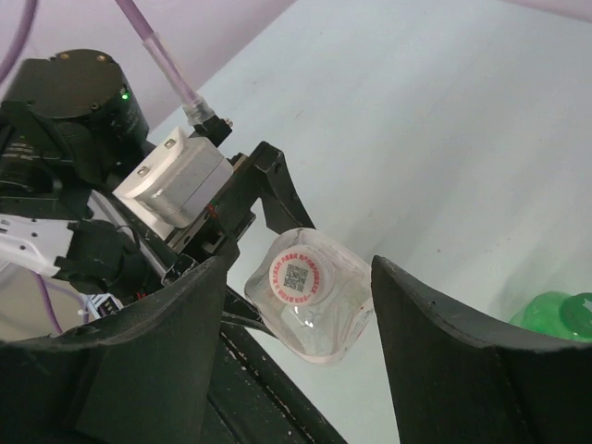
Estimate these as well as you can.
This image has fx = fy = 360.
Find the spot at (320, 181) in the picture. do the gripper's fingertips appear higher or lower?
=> lower
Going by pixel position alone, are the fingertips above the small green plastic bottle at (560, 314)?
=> yep
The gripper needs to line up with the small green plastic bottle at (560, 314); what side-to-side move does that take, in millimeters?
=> 205 millimeters right
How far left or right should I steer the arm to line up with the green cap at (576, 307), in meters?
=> 0.205 meters right
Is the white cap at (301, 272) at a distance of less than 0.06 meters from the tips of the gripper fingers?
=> yep
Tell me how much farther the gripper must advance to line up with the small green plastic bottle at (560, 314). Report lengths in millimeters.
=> 40 millimeters
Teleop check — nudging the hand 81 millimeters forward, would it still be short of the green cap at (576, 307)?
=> nope
